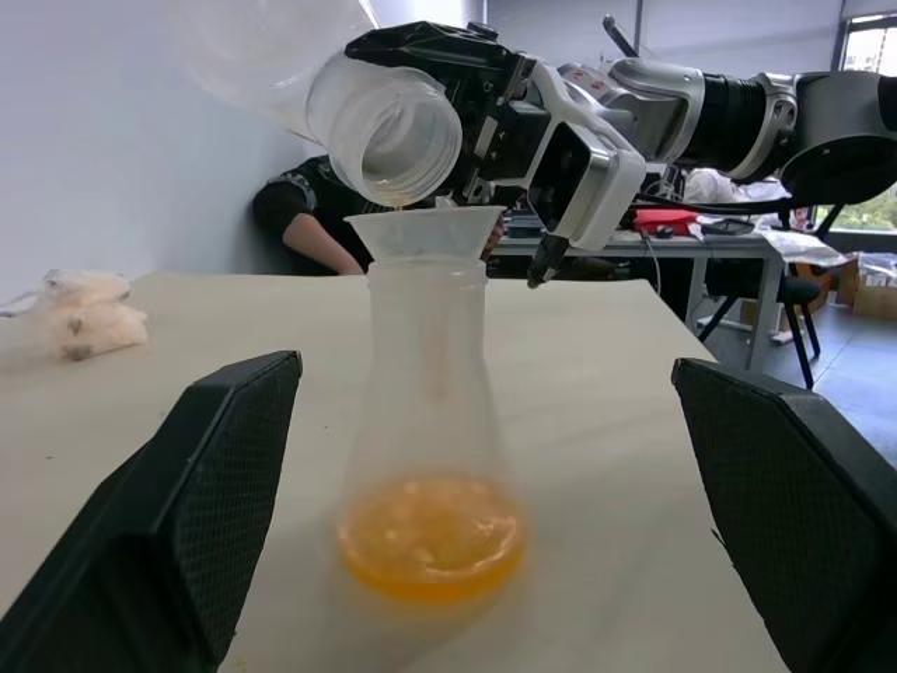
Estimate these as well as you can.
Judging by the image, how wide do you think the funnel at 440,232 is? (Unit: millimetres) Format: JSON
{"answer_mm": 15}
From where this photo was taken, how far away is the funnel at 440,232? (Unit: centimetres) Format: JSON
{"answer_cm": 18.0}
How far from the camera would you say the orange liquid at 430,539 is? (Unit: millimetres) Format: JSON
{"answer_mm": 230}
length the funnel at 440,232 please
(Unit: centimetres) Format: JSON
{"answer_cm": 4.4}
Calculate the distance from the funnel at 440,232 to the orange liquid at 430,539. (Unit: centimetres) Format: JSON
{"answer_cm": 12.8}
